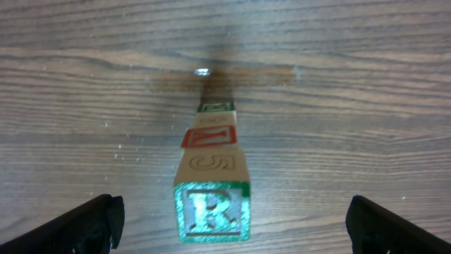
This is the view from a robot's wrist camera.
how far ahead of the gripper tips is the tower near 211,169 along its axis 0.7 centimeters.
